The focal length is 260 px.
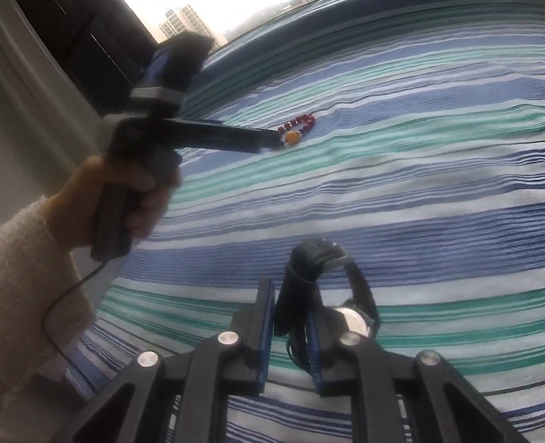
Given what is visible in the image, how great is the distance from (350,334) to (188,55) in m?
0.234

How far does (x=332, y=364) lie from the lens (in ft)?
0.228

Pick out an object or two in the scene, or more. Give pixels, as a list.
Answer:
- fleecy white sleeve (6, 290)
- bracelet (296, 131)
- wristwatch (326, 290)

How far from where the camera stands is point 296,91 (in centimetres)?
47.6

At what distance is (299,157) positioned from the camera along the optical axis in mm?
322

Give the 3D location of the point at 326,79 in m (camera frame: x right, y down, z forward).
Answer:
(0.101, -0.270, 0.441)

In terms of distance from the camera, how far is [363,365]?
62 mm

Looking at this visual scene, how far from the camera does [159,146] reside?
19.8 cm

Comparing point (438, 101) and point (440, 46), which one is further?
point (440, 46)

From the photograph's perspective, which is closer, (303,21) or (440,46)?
(440,46)

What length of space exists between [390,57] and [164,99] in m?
0.413

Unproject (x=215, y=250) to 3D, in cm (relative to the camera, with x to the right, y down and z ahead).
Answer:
(-6.5, 3.4, 29.6)

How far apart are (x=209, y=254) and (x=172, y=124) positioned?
0.514ft

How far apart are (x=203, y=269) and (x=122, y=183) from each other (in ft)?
0.449

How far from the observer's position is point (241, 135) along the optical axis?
226 millimetres

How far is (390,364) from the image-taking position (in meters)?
0.066

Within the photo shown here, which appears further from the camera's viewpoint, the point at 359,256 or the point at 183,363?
the point at 359,256

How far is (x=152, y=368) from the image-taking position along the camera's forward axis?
2.43 inches
